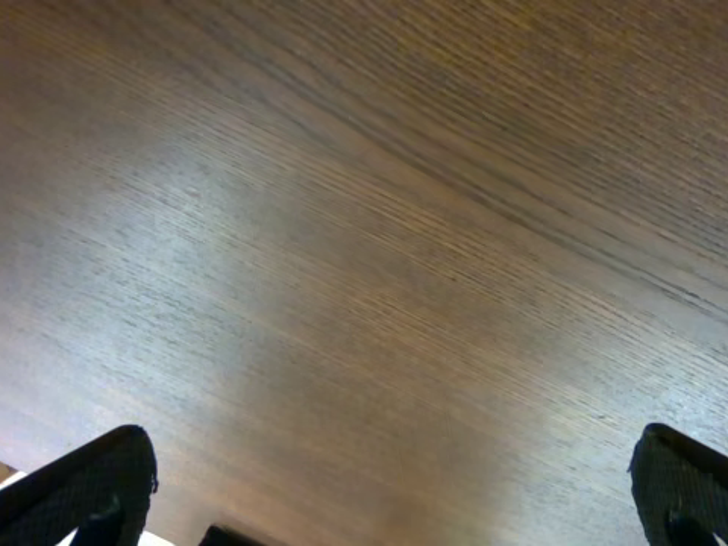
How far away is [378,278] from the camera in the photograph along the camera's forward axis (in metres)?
0.213

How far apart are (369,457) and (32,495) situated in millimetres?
230

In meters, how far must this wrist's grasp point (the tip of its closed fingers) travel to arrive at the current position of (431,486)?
0.205

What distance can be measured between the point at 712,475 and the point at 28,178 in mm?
286

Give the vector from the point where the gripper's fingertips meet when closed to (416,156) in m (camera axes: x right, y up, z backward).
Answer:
(0.013, 0.076, -0.084)

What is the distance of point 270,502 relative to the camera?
34.0 centimetres

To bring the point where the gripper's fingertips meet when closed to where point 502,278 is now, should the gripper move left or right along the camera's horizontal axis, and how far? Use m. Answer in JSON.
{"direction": "right", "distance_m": 0.050}

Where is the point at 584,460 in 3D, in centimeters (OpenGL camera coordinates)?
(10.8, -9.2, -23.2)

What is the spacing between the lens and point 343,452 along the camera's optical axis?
0.286 metres

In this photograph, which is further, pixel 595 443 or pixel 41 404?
pixel 41 404

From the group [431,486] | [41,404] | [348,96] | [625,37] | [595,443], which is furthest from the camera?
[41,404]

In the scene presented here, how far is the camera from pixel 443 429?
9.86 inches

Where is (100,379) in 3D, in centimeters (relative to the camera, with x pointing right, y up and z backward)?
(-16.5, -6.8, -32.1)

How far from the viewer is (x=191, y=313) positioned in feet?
0.858

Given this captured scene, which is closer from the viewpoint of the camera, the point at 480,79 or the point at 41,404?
the point at 480,79

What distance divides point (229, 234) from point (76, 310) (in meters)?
0.127

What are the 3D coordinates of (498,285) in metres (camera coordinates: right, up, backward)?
(0.055, -0.005, -0.196)

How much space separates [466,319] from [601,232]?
6.6 centimetres

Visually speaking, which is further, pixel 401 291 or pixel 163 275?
pixel 163 275

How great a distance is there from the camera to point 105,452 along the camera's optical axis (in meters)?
0.084

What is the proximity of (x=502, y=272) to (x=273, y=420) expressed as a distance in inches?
6.63

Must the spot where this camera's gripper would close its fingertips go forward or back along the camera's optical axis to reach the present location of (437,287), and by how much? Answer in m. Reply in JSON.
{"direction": "forward", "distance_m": 0.111}

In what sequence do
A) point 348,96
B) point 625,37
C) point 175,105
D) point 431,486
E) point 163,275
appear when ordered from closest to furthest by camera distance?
1. point 625,37
2. point 348,96
3. point 175,105
4. point 163,275
5. point 431,486

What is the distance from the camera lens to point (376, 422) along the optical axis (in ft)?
0.863

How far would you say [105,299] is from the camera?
0.909 ft

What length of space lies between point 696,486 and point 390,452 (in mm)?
215

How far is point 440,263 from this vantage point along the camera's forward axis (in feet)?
0.654
